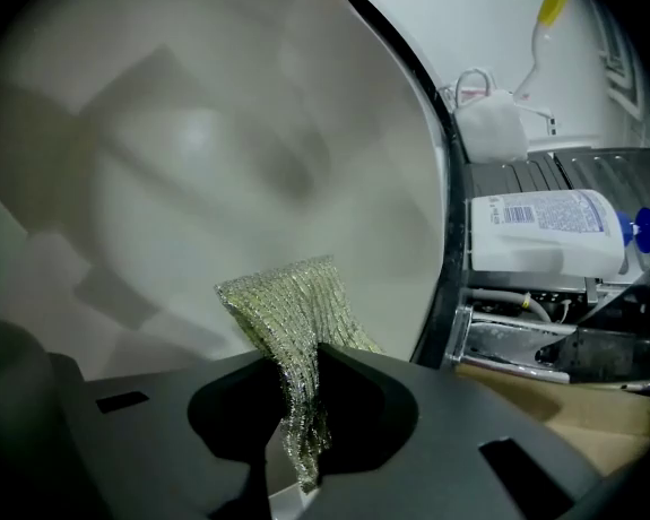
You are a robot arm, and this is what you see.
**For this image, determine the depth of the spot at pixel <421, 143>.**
It's roughly 0.102 metres from the lens.

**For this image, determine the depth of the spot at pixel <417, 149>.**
It's roughly 0.105 metres from the lens.

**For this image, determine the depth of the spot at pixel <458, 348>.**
It's roughly 0.109 metres from the lens.

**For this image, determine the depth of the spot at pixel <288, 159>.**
It's roughly 0.119 metres from the lens.

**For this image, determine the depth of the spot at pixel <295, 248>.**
It's roughly 0.125 metres from the lens.

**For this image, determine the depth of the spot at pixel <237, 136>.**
It's roughly 0.097 metres from the lens.

